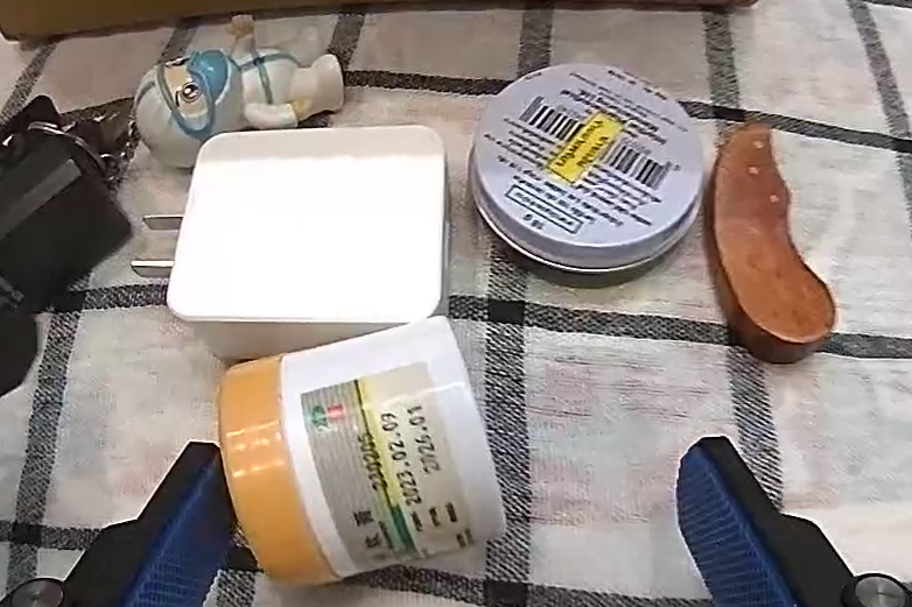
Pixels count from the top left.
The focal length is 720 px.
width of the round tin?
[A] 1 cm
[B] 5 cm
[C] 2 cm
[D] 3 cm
B
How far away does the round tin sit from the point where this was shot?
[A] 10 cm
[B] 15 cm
B
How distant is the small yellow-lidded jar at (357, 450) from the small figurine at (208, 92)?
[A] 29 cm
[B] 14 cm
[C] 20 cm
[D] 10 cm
D
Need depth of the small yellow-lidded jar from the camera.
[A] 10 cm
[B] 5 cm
A
